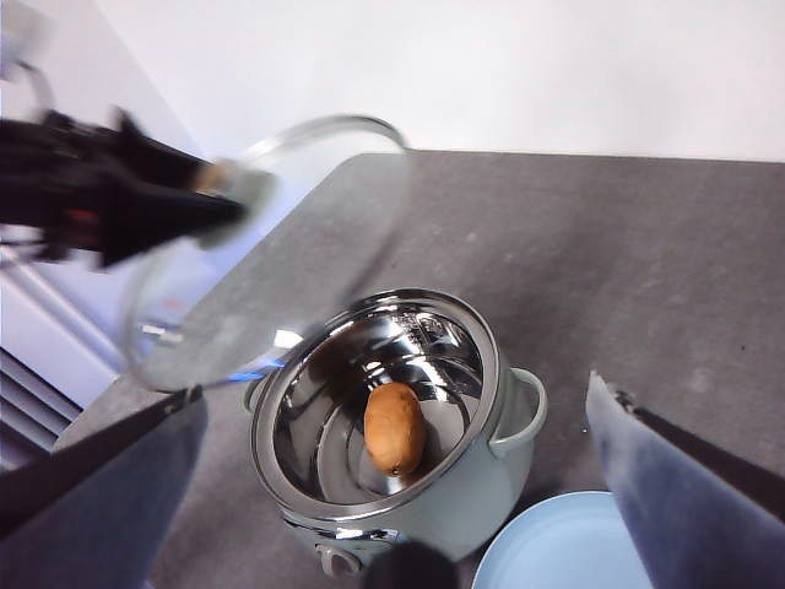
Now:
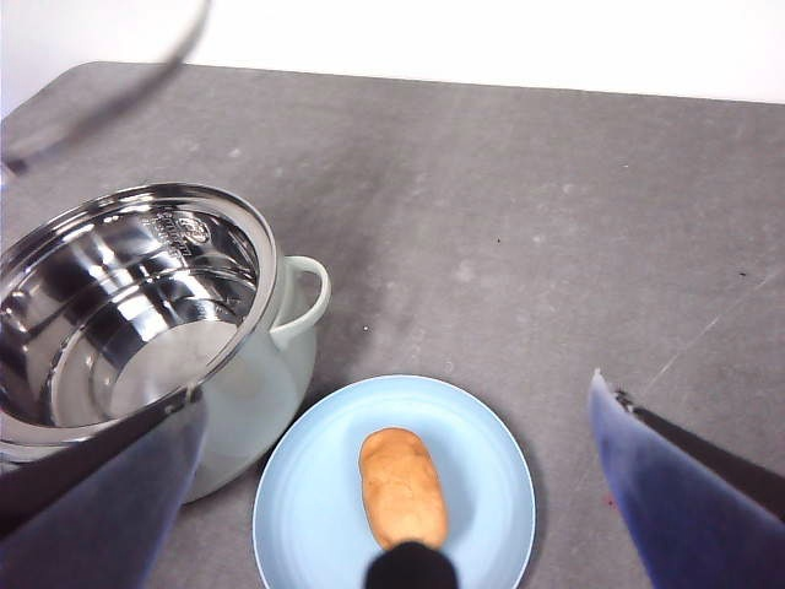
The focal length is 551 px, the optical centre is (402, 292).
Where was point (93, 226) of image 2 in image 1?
[353, 322]
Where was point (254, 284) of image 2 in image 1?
[479, 381]
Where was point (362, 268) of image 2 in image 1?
[584, 364]
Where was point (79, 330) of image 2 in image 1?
[338, 406]
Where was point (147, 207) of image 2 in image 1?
[396, 307]
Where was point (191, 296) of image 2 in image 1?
[427, 381]
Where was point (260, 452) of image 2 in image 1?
[479, 543]
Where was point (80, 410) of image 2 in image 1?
[339, 479]
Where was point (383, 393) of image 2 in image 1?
[598, 506]
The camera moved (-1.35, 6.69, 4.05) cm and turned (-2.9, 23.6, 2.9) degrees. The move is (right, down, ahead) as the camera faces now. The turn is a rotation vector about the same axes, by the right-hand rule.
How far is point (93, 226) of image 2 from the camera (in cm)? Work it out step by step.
In image 1: (353, 322)
Lens distortion: small
Corrected for the turn = (353, 322) rotated by (2.9, -23.6, -2.9) degrees = (102, 305)
Disparity in y = 305 − 226 = 79 px
Pixels from centre = 305 − 292 = 13 px
Depth = (focal length × move down − pixels from centre × move ahead) / disparity = (551 × 6.69 − 13 × 4.05) / 79 = (3686.19 − 52.65) / 79 = 3633.54 / 79 = 46.0 cm
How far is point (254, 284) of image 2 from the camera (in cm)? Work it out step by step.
In image 1: (479, 381)
Lens distortion: small
Corrected for the turn = (479, 381) rotated by (2.9, -23.6, -2.9) degrees = (252, 356)
Disparity in y = 356 − 284 = 72 px
Pixels from centre = 356 − 292 = 64 px
Depth = (focal length × move down − pixels from centre × move ahead) / disparity = (551 × 6.69 − 64 × 4.05) / 72 = (3686.19 − 259.2) / 72 = 3426.99 / 72 = 47.6 cm
